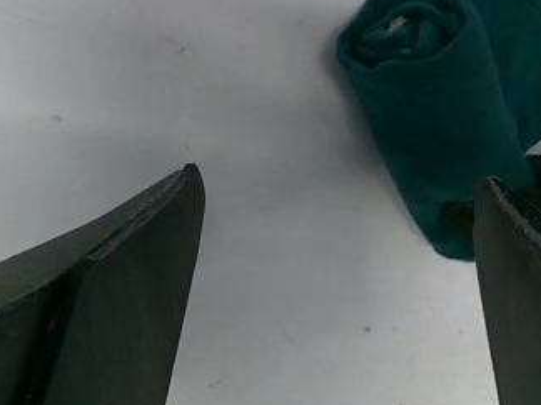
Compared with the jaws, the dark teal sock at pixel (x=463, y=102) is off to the right.
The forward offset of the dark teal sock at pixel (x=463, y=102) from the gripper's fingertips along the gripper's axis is 1.6 in.
